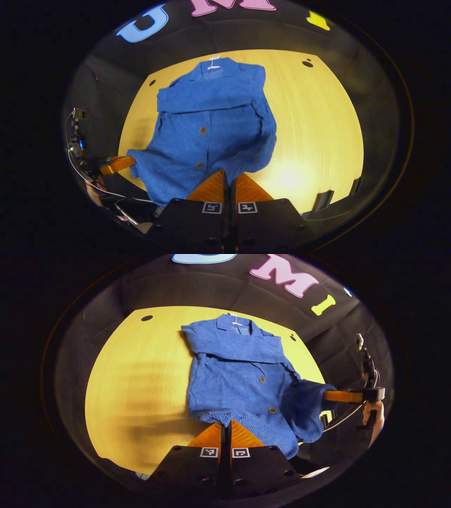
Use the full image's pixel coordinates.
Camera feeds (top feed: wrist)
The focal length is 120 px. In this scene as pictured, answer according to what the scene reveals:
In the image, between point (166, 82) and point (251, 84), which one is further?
point (166, 82)

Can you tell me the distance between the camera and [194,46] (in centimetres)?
42.9

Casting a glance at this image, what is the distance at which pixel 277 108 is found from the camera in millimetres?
289

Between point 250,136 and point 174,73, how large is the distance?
560mm

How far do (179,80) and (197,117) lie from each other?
0.270m

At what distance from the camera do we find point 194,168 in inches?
10.20

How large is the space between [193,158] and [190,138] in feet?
0.189

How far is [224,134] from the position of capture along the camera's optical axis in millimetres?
280

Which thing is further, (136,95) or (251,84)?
(136,95)

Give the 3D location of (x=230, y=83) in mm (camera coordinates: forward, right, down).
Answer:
(343, 12, -170)

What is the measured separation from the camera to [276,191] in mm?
208

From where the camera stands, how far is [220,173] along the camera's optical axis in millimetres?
124

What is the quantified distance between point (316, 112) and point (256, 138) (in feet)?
0.690

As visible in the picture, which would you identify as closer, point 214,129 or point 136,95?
point 214,129

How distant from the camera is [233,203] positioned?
72 mm

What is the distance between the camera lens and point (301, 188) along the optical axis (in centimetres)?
19.3

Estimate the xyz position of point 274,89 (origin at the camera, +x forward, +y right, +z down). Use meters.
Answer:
(0.319, 0.149, -0.147)
